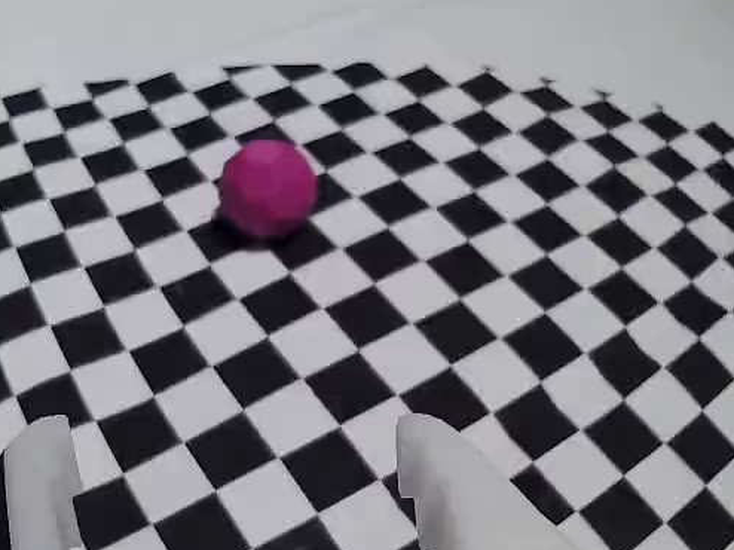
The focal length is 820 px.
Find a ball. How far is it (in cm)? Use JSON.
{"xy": [268, 186], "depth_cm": 26.3}
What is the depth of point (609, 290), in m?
0.268
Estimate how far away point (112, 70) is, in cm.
35.9
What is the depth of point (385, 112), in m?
0.337
